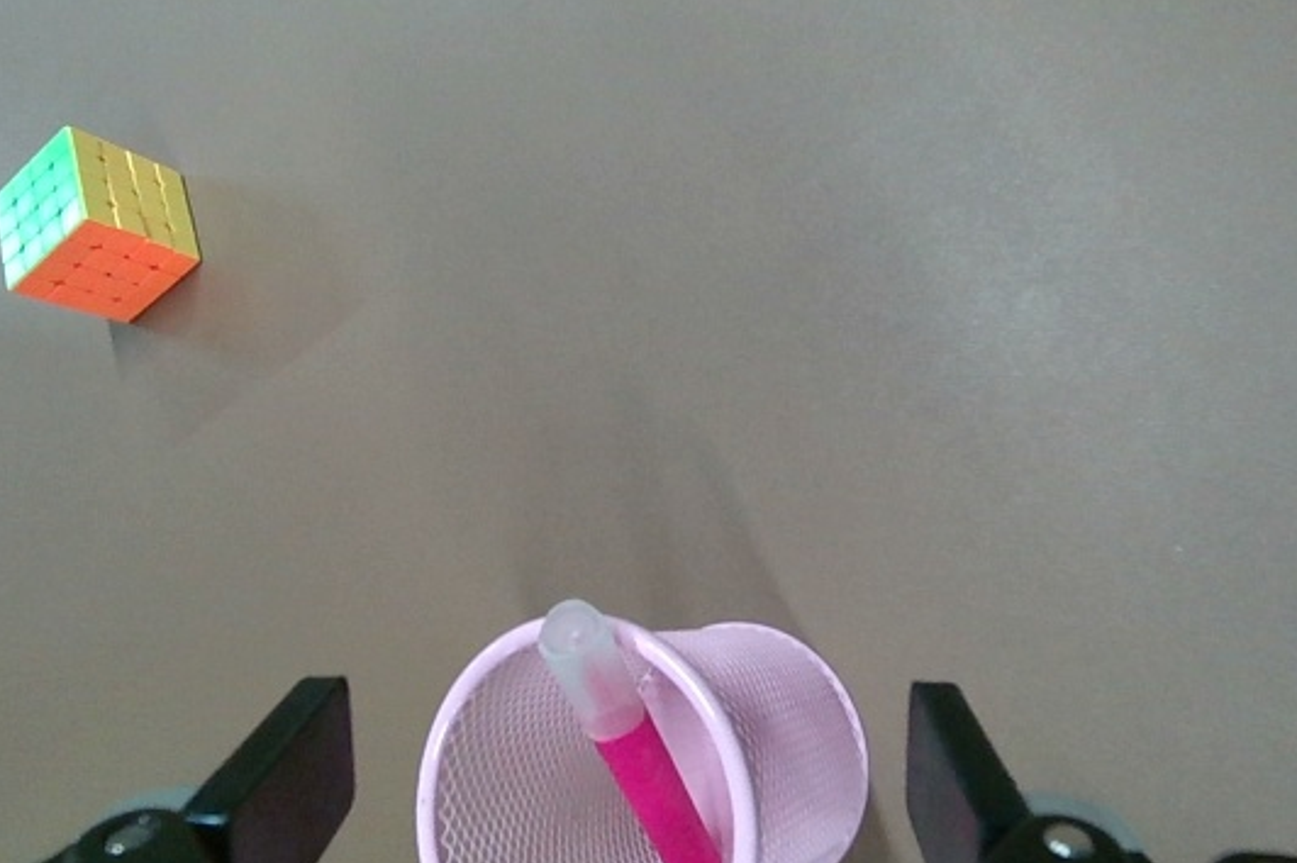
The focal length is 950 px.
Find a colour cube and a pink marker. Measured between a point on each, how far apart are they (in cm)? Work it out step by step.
Colour cube: at (98, 223), depth ~ 42.1 cm
Pink marker: at (647, 786), depth ~ 23.8 cm
Difference across the image ~ 30.8 cm
Depth difference = 42.1 - 23.8 = 18.3 cm
Total distance = sqrt(difference across the image**2 + depth difference**2) = sqrt(30.8**2 + 18.3**2) = 35.8 cm
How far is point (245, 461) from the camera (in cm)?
42.3
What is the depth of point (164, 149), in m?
0.50
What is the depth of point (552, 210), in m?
0.37
